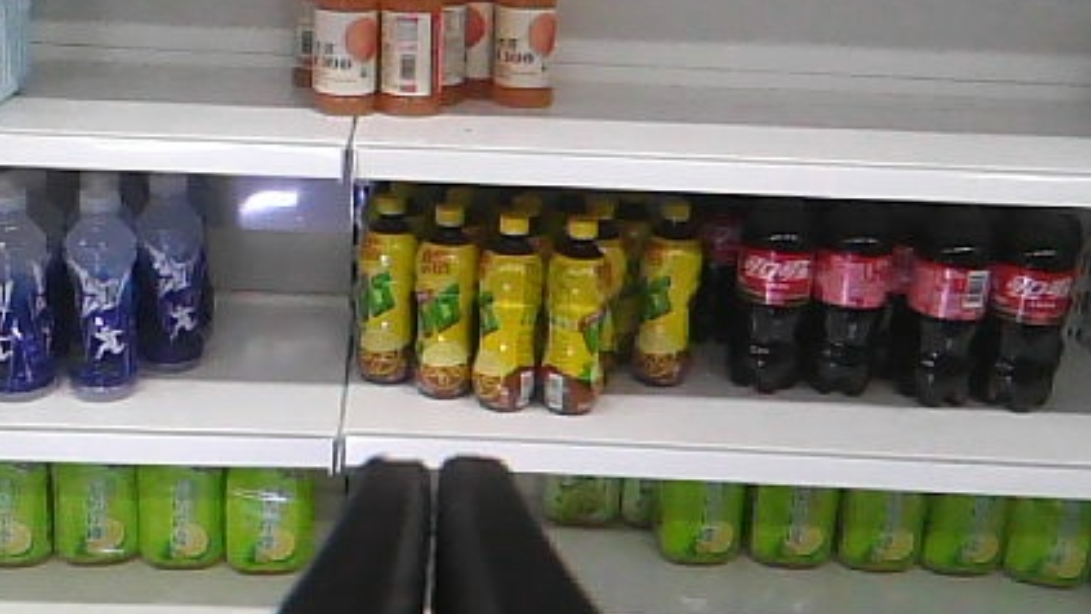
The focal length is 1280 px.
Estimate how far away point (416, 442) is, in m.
1.256
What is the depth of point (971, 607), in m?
1.253
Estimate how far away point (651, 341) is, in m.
1.168
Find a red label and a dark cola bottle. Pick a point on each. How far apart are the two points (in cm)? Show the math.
Red label: at (1032, 297), depth ≈ 132.0 cm
Dark cola bottle: at (1038, 246), depth ≈ 132.8 cm
Gap in the image plane ≈ 5.4 cm
Depth gap = 132.8 - 132.0 = 0.8 cm
Distance = √(gap in the image plane² + depth gap²) = √(5.4² + 0.8²) = 5.5 cm
